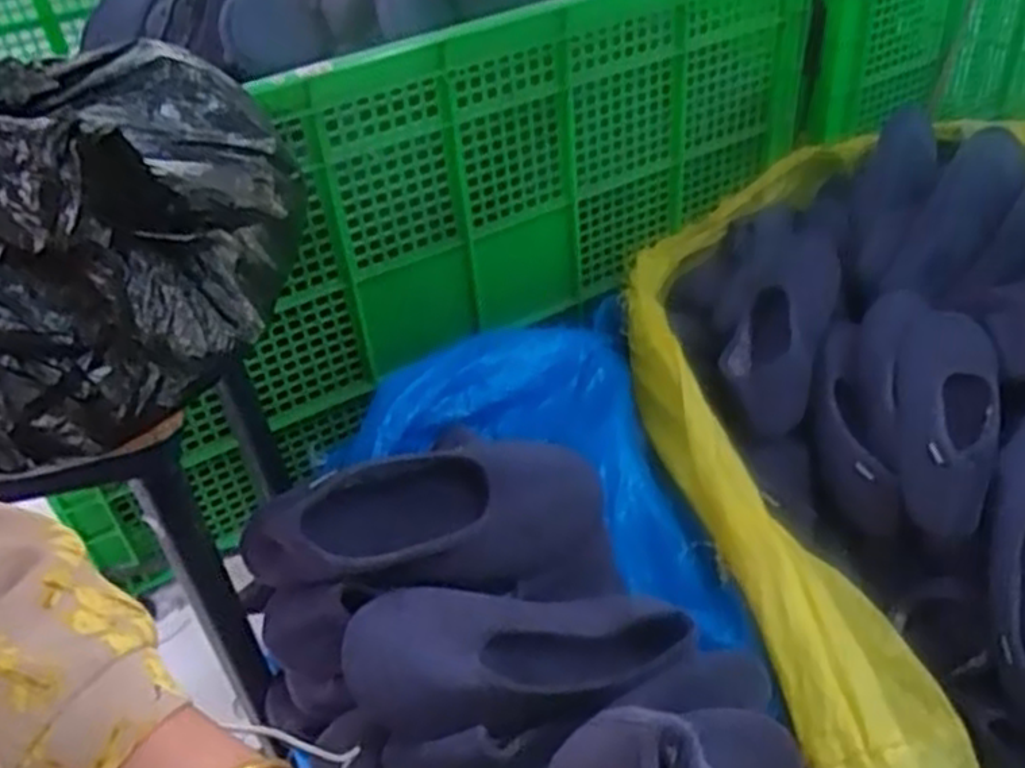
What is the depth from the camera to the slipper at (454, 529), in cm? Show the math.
Opposite edges: (244, 529), (610, 543)
Real span parallel to the image plane ~ 26.5 cm
Apparent span = sqrt((610 - 244)**2 + (543 - 529)**2) = 366 px
Focal length ~ 930 px
Distance from the camera = focal length * real span / apparent span = 930 * 26.5 / 366 = 67.3 cm
